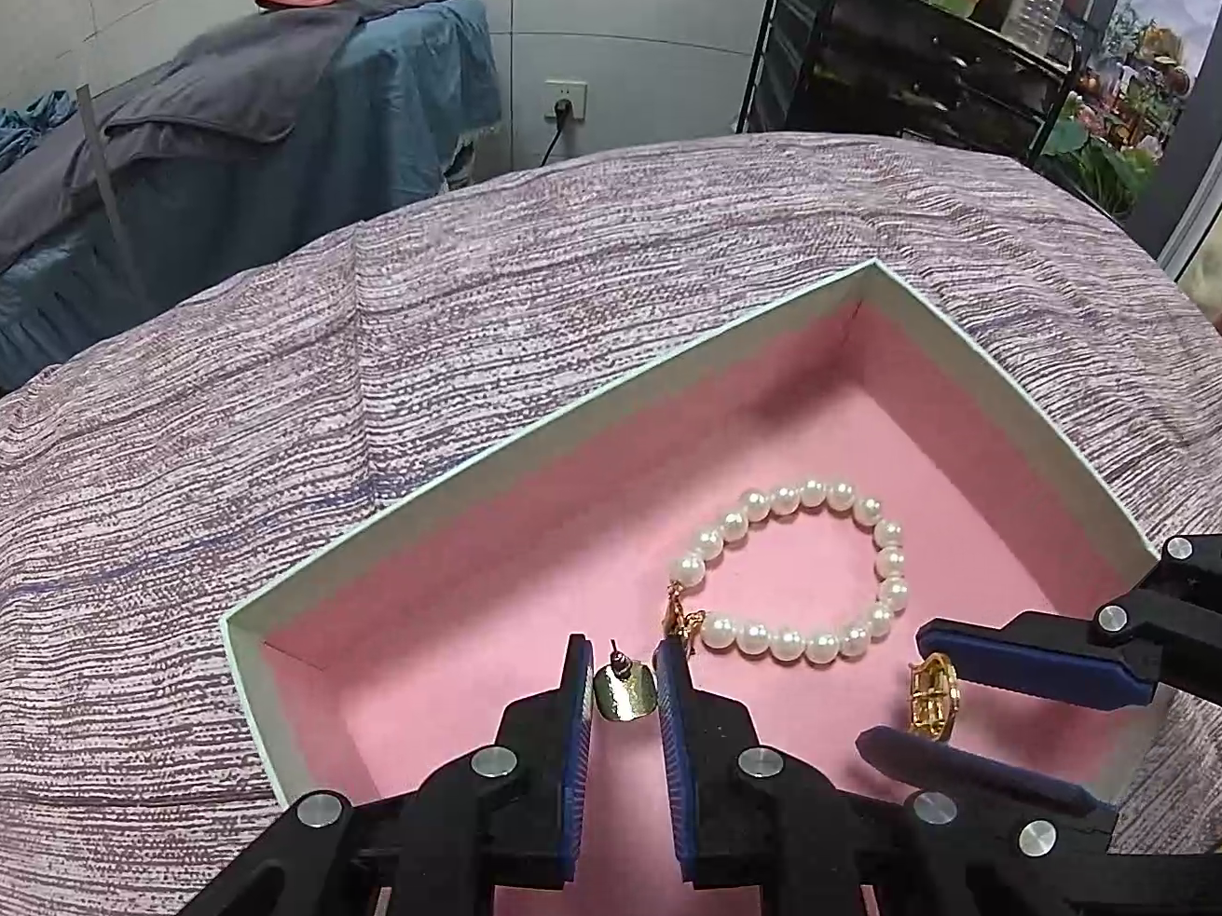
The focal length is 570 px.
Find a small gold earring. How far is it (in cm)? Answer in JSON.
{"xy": [624, 695], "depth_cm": 12.6}
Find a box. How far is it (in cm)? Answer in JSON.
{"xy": [1006, 406], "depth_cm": 13.2}
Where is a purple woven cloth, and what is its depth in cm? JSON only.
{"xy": [157, 481], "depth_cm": 16.9}
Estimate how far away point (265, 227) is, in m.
0.524
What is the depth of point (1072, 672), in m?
0.087
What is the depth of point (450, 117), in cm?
65.4
